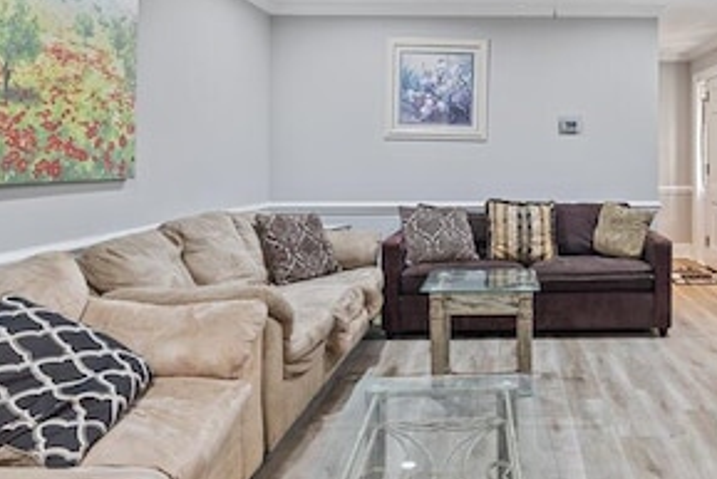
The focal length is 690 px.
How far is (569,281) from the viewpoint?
449 cm

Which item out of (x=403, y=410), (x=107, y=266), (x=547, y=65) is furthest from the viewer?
(x=547, y=65)

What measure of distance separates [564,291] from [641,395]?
1.21 meters

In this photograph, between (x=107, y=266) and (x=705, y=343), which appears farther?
(x=705, y=343)

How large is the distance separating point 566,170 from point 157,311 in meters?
3.59

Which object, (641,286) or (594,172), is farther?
(594,172)

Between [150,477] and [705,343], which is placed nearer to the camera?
[150,477]

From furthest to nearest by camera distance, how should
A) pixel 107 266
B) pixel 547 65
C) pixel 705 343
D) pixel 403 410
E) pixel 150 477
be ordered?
1. pixel 547 65
2. pixel 705 343
3. pixel 107 266
4. pixel 403 410
5. pixel 150 477

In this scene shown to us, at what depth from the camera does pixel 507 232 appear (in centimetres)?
492

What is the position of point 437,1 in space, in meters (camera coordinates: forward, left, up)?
(5.08, -0.60, 1.81)

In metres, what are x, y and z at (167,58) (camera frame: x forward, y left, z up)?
(4.10, 1.00, 1.02)

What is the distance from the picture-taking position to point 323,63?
222 inches

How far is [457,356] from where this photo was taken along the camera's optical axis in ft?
14.1

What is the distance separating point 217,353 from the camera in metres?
2.62

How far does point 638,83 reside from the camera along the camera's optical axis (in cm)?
511

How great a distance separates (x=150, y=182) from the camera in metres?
3.97

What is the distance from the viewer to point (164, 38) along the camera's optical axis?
4.06m

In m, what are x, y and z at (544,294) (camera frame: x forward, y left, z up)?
(4.53, -1.25, -0.36)

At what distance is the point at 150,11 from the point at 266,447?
2.33 metres

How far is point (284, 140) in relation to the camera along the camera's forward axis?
19.0 feet

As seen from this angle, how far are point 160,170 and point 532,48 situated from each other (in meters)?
2.89

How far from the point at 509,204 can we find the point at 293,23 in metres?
2.29

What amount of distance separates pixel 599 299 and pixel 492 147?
159 cm
